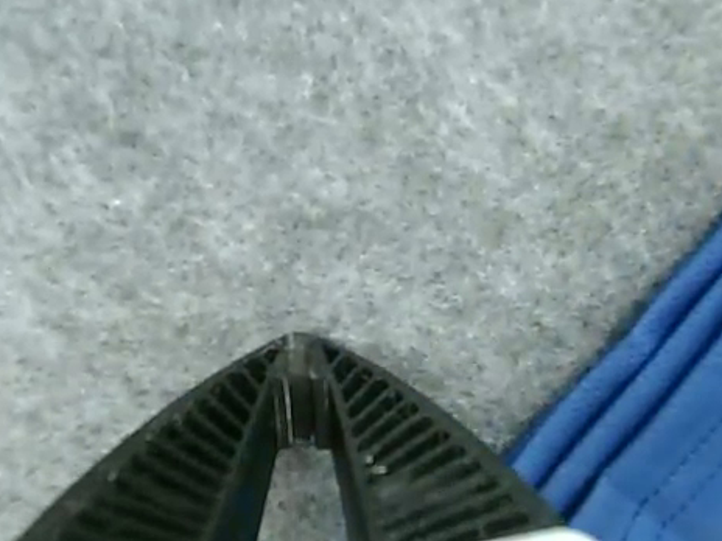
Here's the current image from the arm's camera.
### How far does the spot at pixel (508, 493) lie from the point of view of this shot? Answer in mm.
It's roughly 89mm from the lens.

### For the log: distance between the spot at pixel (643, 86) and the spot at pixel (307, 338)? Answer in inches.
Somewhere around 3in.

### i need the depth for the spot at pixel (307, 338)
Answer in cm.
Around 12cm.

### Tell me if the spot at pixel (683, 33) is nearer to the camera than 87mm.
No.

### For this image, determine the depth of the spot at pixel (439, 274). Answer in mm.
Estimated at 119mm.

